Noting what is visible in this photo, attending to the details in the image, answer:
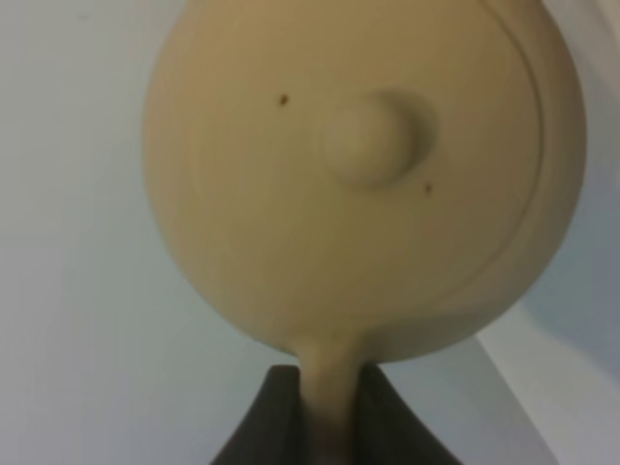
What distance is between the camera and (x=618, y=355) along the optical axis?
19.9cm

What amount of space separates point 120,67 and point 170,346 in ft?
0.45

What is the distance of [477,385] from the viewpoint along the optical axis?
28.5cm

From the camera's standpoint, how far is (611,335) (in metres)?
0.20

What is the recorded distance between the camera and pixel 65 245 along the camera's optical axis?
0.952 feet

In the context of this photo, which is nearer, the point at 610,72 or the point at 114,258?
the point at 610,72

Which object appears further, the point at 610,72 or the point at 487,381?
the point at 487,381

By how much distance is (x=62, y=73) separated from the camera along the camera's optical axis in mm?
285

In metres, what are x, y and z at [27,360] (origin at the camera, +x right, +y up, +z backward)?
(-0.140, -0.065, -0.296)

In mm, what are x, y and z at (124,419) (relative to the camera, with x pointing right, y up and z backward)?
(-90, -93, -290)

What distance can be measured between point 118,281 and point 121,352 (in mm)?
35

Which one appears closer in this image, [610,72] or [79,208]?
[610,72]

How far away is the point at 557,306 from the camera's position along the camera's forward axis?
0.21 metres

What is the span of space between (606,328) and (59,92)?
0.26m

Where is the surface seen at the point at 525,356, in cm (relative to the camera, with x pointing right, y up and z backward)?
(9.0, -5.3, -24.7)

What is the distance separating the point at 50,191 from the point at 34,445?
126mm

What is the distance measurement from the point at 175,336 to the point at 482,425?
0.508 feet

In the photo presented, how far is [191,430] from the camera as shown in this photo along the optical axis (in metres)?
0.29

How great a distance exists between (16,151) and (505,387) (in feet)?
0.85

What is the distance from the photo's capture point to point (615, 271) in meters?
0.18

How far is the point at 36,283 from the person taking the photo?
0.29 metres
